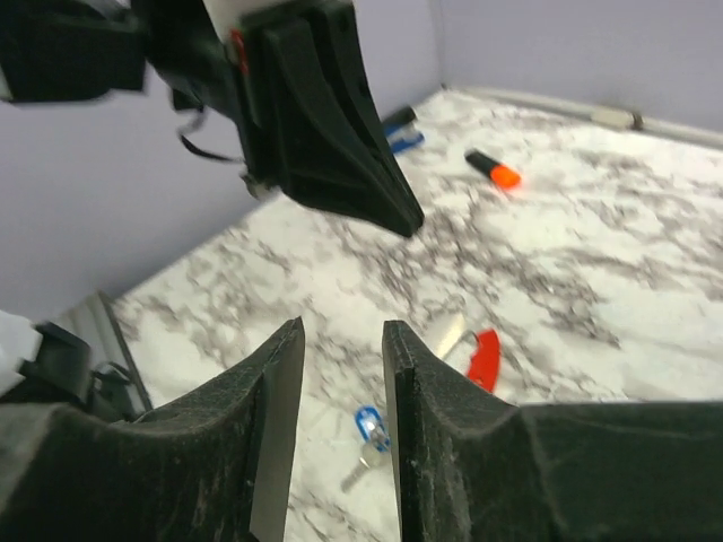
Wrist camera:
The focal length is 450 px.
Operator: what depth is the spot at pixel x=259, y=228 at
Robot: Around 27 in
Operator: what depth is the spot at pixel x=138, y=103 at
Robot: Around 24 in
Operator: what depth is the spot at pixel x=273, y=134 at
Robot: Around 9 in
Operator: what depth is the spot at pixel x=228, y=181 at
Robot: Around 29 in
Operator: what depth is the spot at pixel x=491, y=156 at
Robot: Around 26 in
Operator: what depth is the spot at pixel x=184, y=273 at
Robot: Around 26 in
